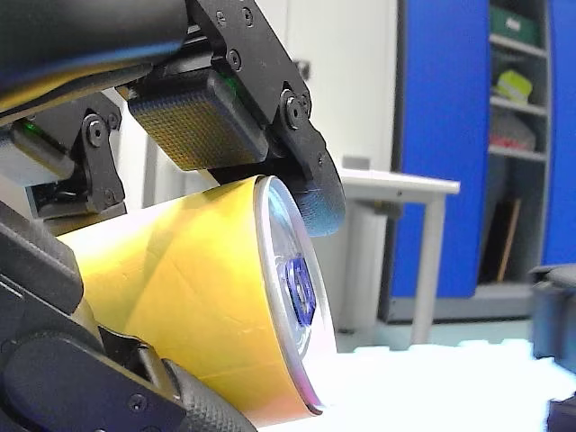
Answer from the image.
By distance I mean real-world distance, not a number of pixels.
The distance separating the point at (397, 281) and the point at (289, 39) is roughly 4 feet.
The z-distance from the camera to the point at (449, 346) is 8 feet.
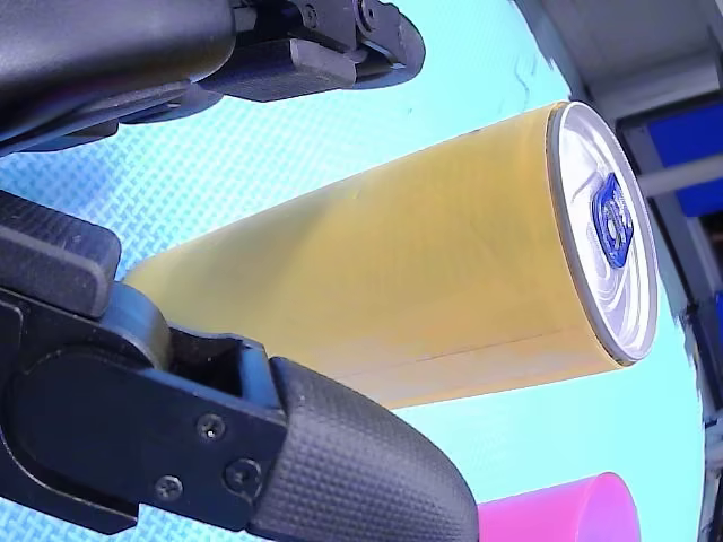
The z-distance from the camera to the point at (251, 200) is 1 foot.
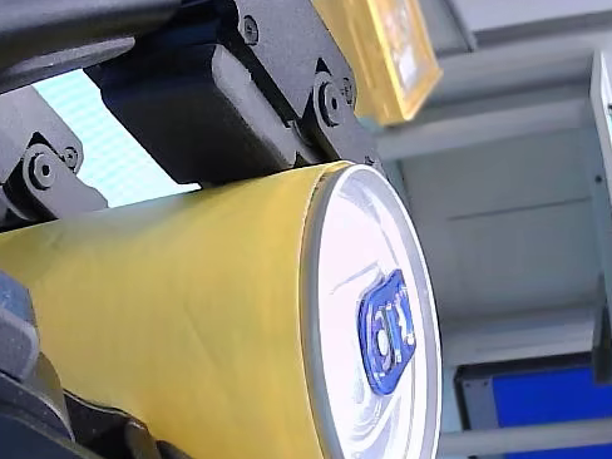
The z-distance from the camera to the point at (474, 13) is 8 feet.
